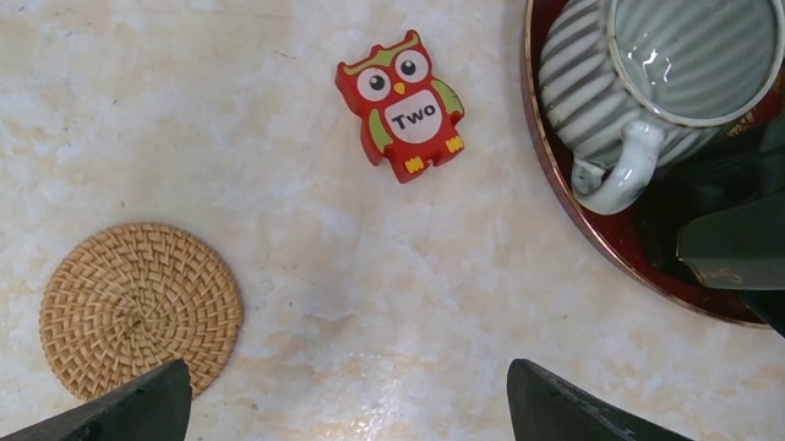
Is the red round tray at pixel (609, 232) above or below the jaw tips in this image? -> The red round tray at pixel (609, 232) appears above the jaw tips in the image.
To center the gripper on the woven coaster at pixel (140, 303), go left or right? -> The woven coaster at pixel (140, 303)? left.
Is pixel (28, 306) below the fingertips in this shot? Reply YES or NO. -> NO.
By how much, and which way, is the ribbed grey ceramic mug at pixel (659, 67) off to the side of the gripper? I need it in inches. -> 6.9 in right, roughly.
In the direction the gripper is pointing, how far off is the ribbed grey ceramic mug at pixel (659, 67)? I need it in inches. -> 8.4 in ahead.
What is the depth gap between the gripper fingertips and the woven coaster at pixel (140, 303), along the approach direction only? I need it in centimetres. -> Still 9.2 cm.
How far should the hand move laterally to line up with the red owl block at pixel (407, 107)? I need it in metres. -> It comes to 0.028 m right.
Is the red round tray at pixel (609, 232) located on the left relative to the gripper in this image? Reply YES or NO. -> NO.
